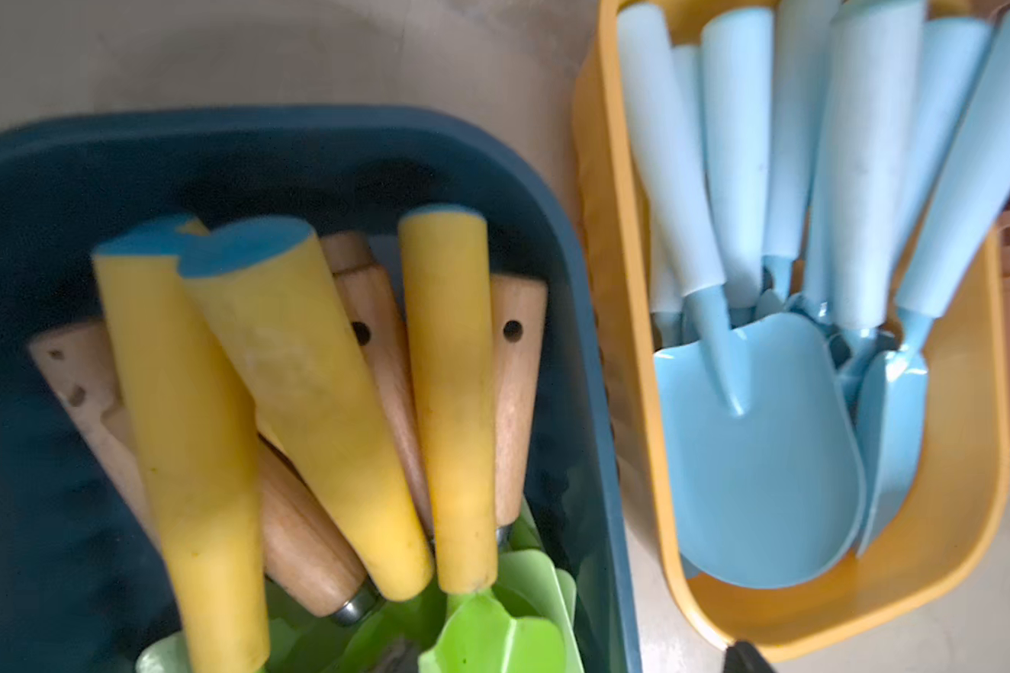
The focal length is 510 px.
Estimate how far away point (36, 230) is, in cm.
12.8
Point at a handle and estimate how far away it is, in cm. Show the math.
Position in the image: (521, 295)
Edges: (519, 277), (519, 514)
Apparent size = 514 − 277 = 237 px
True size ≈ 7.4 cm
Depth = focal length × true size / apparent size = 510 × 7.4 / 237 = 15.9 cm
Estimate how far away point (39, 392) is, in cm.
14.5
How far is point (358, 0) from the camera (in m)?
0.183
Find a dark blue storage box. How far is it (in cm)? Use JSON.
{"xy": [38, 600], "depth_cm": 13.6}
